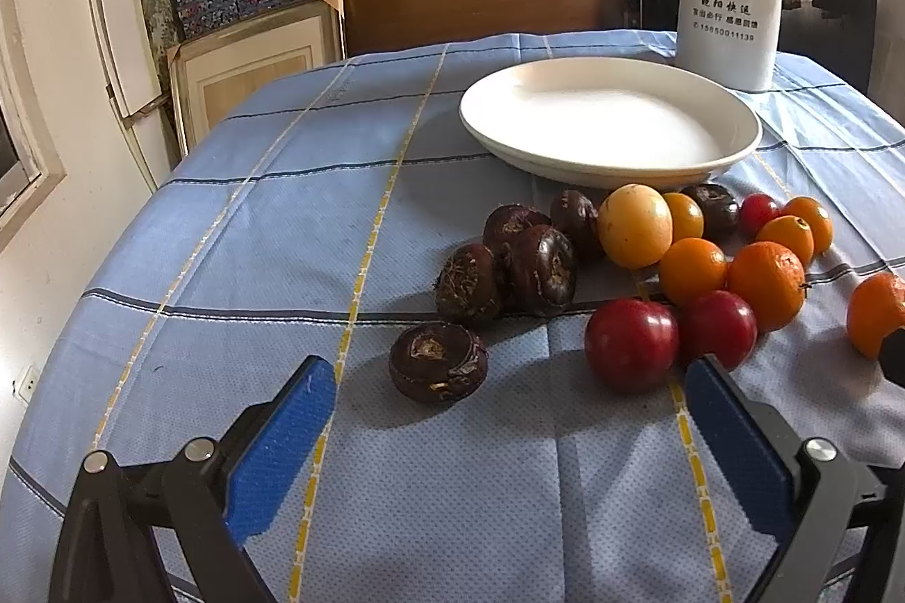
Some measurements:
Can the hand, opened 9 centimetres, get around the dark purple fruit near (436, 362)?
Yes
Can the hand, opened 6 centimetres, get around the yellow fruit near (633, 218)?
Yes
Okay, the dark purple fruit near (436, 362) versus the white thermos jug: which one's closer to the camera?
Between the dark purple fruit near (436, 362) and the white thermos jug, the one more in the foreground is the dark purple fruit.
